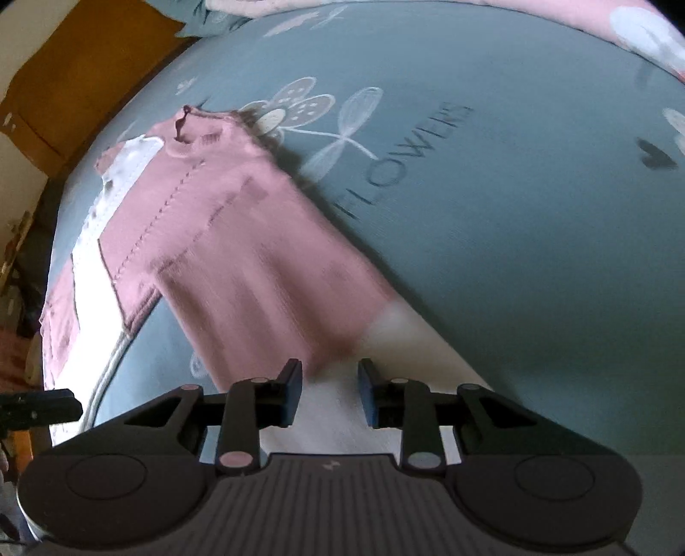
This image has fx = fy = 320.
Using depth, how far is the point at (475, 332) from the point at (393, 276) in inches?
2.3 inches
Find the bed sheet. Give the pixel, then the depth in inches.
(492, 213), 6.8 inches
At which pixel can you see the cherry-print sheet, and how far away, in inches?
not in frame
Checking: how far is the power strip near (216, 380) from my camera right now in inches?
not in the image
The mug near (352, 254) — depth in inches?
not in this picture
